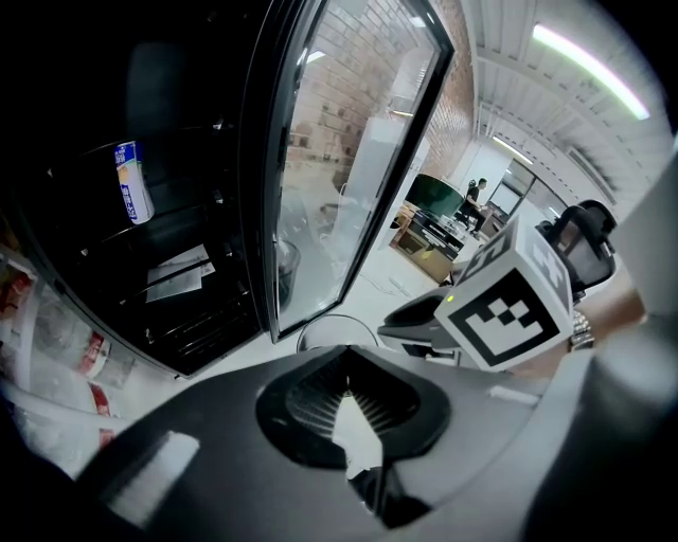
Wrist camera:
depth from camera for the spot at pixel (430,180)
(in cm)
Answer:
158.0 centimeters.
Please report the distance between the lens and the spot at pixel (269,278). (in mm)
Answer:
318 millimeters.
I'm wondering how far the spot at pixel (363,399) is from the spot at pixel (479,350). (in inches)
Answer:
3.3 inches.
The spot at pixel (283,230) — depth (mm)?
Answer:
302 millimeters.
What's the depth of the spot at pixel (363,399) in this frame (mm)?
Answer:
89 millimeters.
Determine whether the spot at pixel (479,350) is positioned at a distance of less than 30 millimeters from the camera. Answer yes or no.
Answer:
No.
